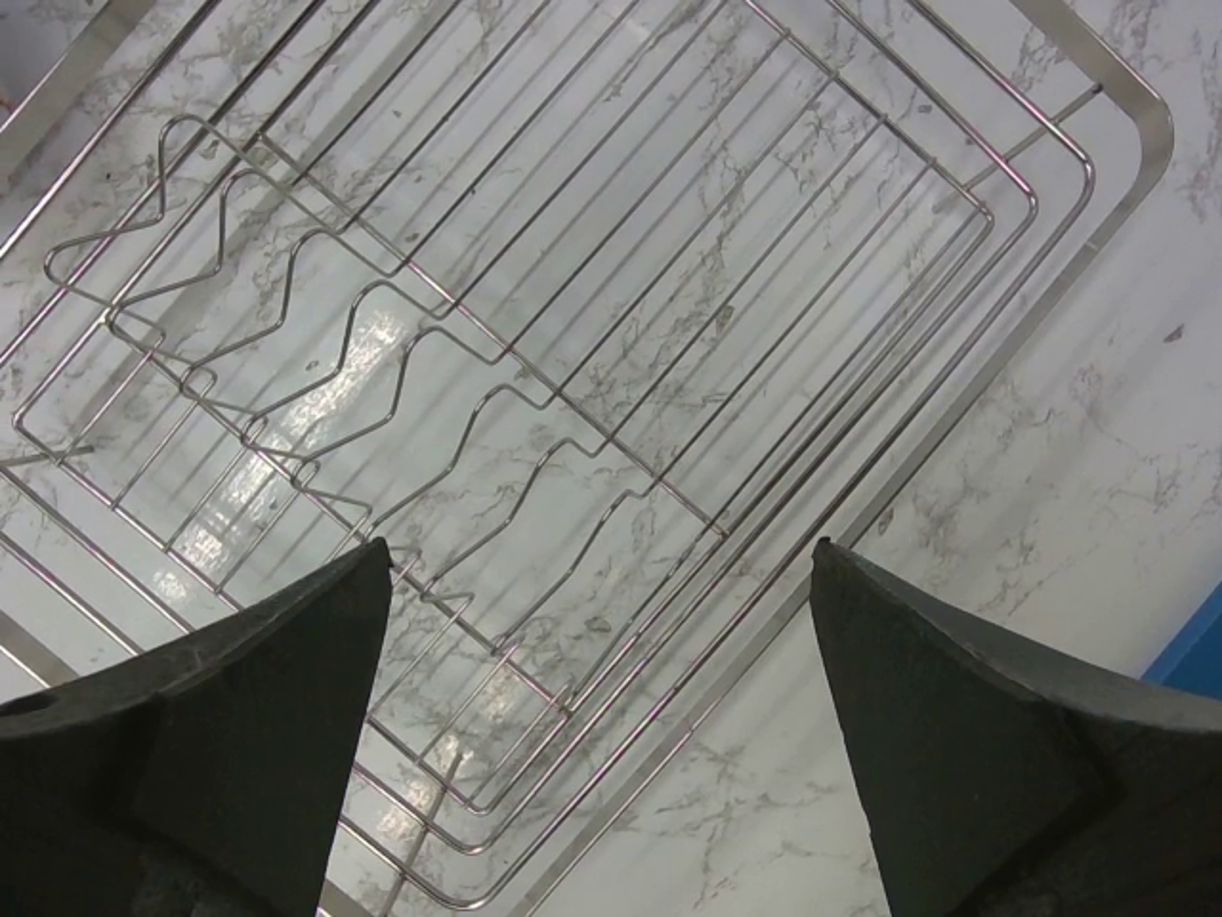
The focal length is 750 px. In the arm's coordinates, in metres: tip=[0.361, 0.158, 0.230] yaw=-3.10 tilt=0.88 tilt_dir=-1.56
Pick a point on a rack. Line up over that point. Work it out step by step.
Rack: at (596, 304)
Spot straight below the gripper: (585, 510)
Error right in the picture ≈ 0.005 m
Error up in the picture ≈ 0.100 m
Picture right, in the arm's axes = (cos(yaw), sin(yaw)) = (cos(-3.10), sin(-3.10)) = (-0.999, -0.042)
Picture up, in the arm's axes = (-sin(yaw), cos(yaw)) = (0.042, -0.999)
Move = error right × picture right + error up × picture up = 0.005 × (-0.999, -0.042) + 0.100 × (0.042, -0.999) = (-0.001, -0.100) m
New position = tip + move = (0.361, 0.158) + (-0.001, -0.100) = (0.360, 0.058) m
Length of the move = √((-0.001)² + (-0.100)²) = 0.100 m
Lined up already (within 0.02 m)? 0.100 ≥ 0.02, so no
